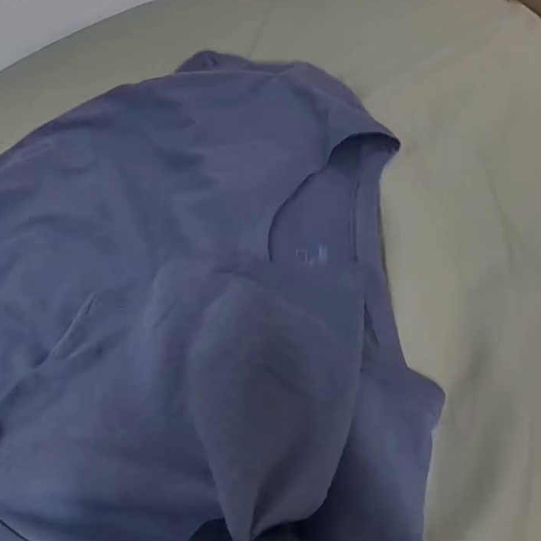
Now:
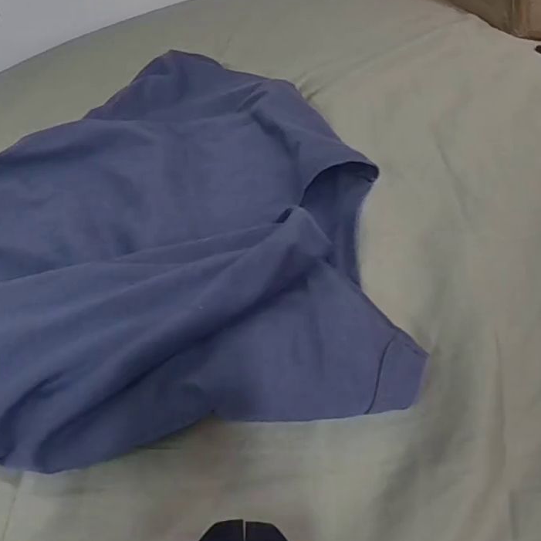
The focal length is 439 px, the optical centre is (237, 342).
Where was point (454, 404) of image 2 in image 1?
[488, 460]
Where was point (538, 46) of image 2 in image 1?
out of view
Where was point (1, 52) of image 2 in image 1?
[26, 37]
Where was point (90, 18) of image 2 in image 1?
[117, 0]
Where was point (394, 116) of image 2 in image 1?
[440, 129]
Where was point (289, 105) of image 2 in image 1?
[332, 117]
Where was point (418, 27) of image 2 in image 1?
[461, 20]
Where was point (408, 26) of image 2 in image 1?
[450, 19]
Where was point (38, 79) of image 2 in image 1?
[66, 67]
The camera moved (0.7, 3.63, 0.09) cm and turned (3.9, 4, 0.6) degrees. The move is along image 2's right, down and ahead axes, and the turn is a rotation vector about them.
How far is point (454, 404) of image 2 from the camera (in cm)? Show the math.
Match in image 1: (488, 460)
Lens distortion: too large to triangulate
Depth by eye ≈ 17.2 cm
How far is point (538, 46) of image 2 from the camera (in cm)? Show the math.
Match in image 1: out of view, so can't triangulate
Depth by eye ≈ 36.4 cm
